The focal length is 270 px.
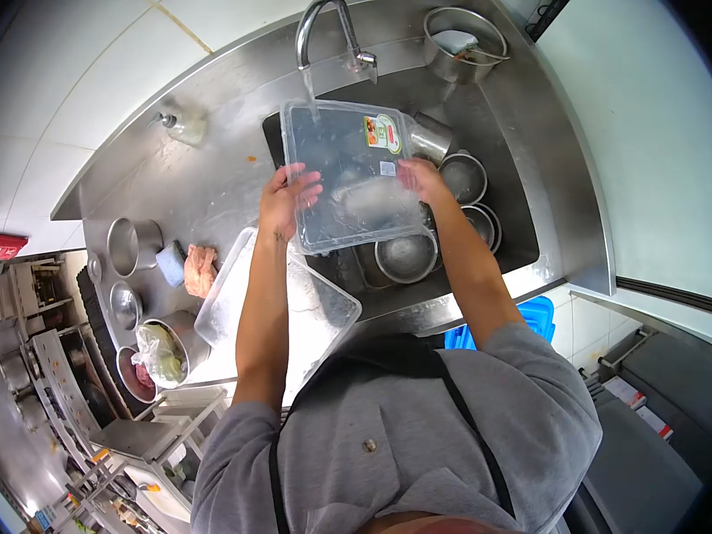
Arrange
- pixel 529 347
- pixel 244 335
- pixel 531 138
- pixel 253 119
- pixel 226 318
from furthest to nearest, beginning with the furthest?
pixel 226 318
pixel 253 119
pixel 531 138
pixel 244 335
pixel 529 347

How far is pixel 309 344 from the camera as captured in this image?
1.882 feet

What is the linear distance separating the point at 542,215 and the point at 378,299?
49.4 centimetres

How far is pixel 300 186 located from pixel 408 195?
25.9cm

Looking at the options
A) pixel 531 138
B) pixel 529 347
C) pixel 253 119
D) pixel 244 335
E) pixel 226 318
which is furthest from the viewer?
pixel 226 318

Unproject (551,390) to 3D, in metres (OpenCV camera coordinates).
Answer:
(0.175, 0.107, 0.177)

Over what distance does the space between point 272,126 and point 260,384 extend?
0.524m

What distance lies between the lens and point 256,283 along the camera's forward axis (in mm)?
395

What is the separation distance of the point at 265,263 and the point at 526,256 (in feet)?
2.345

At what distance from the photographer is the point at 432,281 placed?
2.503 ft

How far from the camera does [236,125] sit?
0.533m

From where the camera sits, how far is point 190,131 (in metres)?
0.489

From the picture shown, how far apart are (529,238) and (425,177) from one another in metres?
0.409

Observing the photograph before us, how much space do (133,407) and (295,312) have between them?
240.9 cm

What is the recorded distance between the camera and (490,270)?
38.4 centimetres

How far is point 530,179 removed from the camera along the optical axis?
50.4 centimetres

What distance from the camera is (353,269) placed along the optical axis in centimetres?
82.2

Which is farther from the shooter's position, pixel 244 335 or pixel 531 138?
pixel 531 138

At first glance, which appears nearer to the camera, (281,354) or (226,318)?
(281,354)

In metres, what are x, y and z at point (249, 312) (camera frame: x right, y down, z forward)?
(-0.160, 0.069, 0.386)

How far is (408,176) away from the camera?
58.9 cm

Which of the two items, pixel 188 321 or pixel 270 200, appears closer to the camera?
pixel 270 200

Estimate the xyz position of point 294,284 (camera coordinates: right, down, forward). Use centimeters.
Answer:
(-13.2, 3.7, 57.8)
